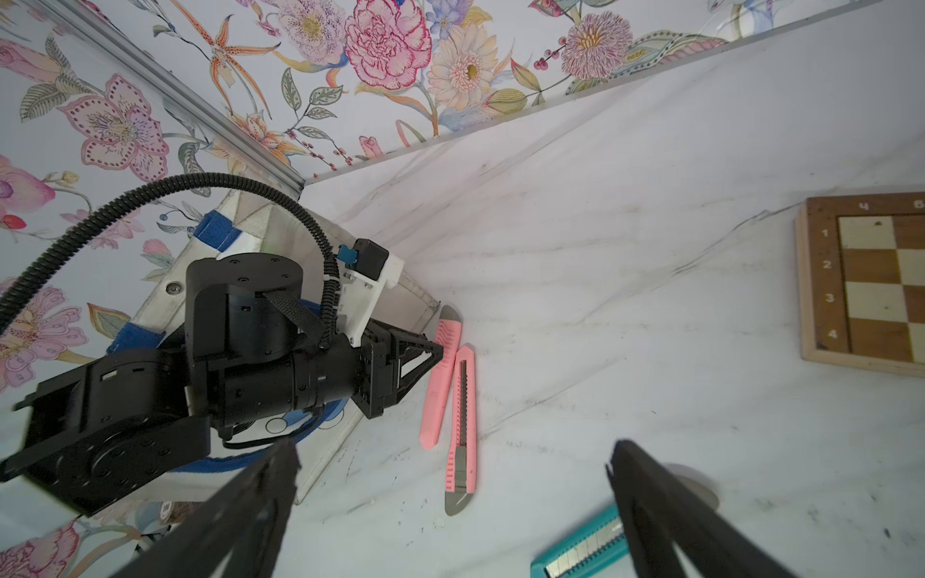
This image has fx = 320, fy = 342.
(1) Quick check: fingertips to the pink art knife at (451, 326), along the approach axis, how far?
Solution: ~0.276 meters
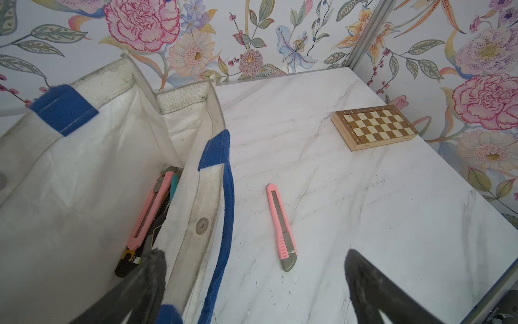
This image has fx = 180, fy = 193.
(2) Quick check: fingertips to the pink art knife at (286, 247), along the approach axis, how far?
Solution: ~0.168 meters
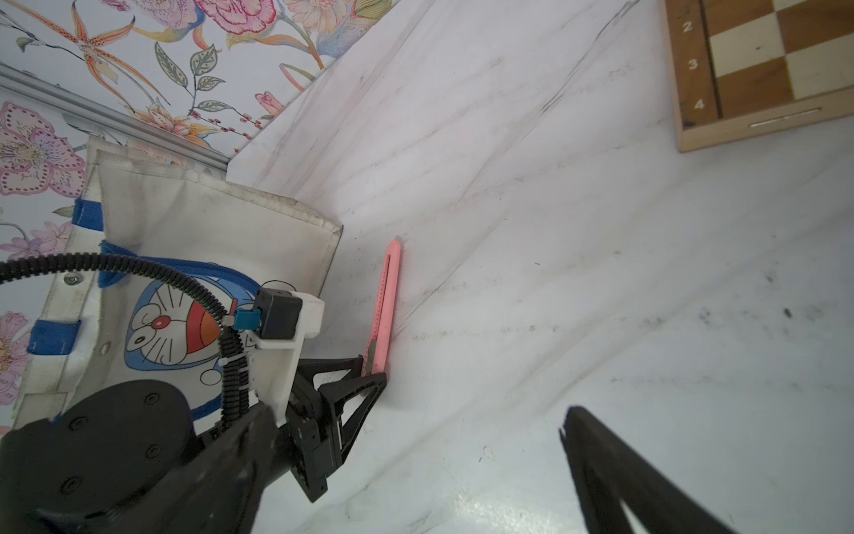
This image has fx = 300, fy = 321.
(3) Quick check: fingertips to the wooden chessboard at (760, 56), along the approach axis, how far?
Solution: ~0.128 meters
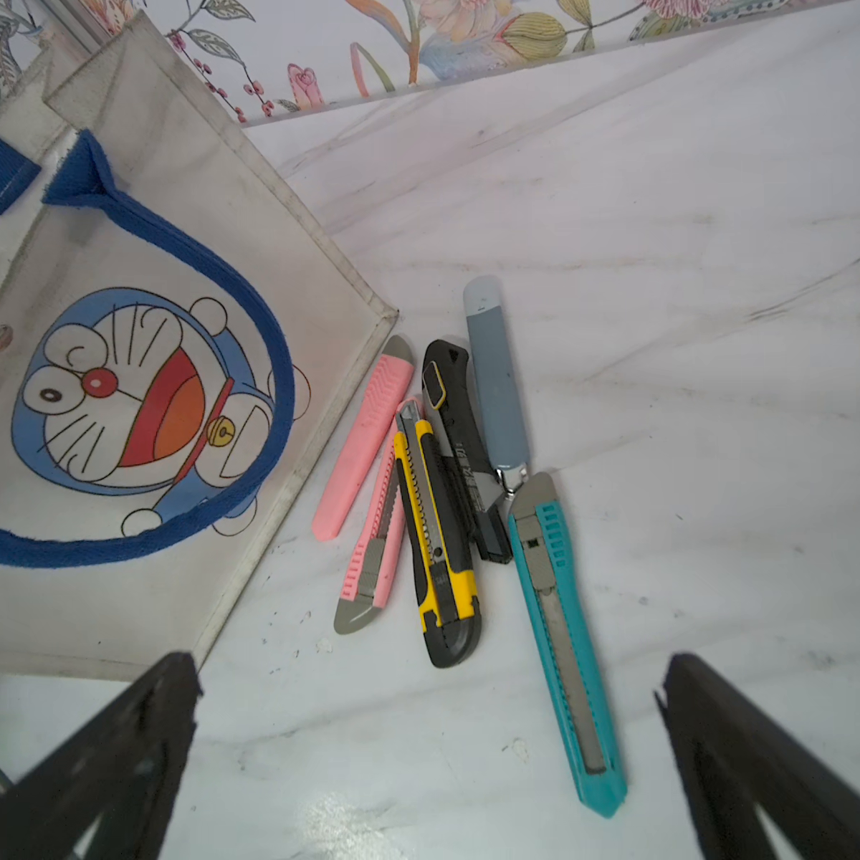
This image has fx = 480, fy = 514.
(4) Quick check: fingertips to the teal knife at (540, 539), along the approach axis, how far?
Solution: ~0.162 meters
